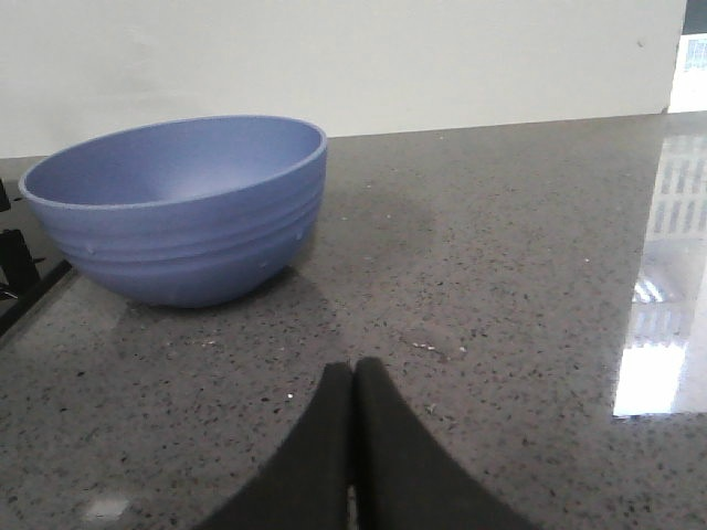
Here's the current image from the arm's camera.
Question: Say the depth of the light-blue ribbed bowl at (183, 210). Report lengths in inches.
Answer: 8.5 in

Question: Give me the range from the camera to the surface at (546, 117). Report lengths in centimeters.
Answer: 55.1 cm

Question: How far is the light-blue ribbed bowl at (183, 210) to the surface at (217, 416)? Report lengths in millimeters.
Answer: 82 mm

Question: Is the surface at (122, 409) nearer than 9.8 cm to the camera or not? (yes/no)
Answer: no

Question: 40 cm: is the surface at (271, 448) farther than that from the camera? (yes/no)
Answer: no

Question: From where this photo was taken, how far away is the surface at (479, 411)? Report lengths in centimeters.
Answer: 20.3 cm

